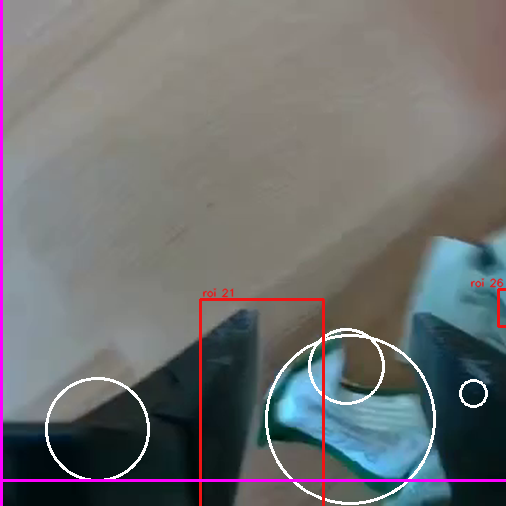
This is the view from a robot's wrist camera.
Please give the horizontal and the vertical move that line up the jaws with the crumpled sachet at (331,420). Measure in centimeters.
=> left: 0.2, down: 2.2
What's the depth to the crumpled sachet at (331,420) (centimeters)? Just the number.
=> 11.4
